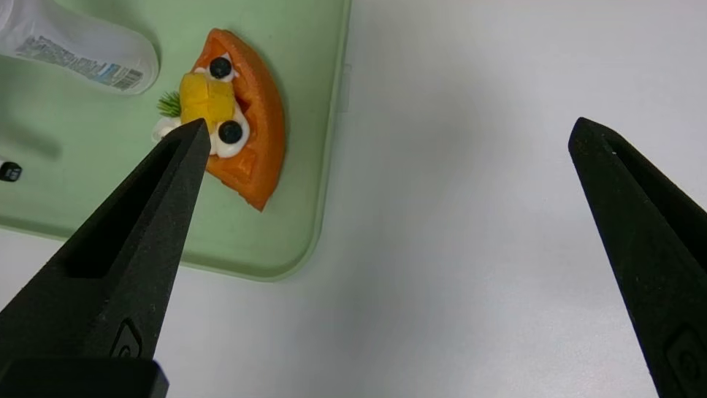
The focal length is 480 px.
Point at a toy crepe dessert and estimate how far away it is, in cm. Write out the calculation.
Location: (228, 91)
Edges: (182, 78), (284, 148)
Size in pixels = √((284 − 182)² + (148 − 78)²) = 124 px
Physical size ≈ 7.0 cm
Distance = focal length × physical size / size in pixels = 480 × 7.0 / 124 = 27.1 cm
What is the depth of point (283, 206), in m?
0.302
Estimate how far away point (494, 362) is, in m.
0.260
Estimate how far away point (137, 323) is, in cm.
7.7
